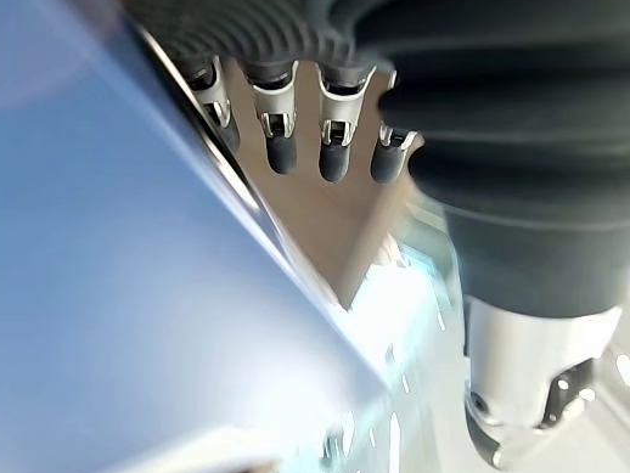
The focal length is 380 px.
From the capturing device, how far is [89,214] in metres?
0.079

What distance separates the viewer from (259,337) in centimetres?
12.4

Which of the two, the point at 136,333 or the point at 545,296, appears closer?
the point at 545,296

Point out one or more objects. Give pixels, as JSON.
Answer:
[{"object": "folder", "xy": [57, 259]}]

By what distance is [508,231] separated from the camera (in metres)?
0.066

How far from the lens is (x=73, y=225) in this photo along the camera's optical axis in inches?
3.09

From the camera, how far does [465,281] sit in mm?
85

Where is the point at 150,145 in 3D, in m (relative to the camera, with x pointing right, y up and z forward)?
(-0.032, 0.018, 0.076)

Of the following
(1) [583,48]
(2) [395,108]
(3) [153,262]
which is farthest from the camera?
(3) [153,262]

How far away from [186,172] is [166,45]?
2.8 cm

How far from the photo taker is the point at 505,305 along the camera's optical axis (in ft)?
0.247

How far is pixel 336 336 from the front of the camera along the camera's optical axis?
0.488 feet

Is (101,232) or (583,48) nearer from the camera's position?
(583,48)

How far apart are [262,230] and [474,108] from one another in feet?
0.201

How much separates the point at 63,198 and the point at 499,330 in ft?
0.305

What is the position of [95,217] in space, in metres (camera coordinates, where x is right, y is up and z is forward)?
(-0.046, 0.004, 0.080)

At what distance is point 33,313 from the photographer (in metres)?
0.087

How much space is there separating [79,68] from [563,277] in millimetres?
86
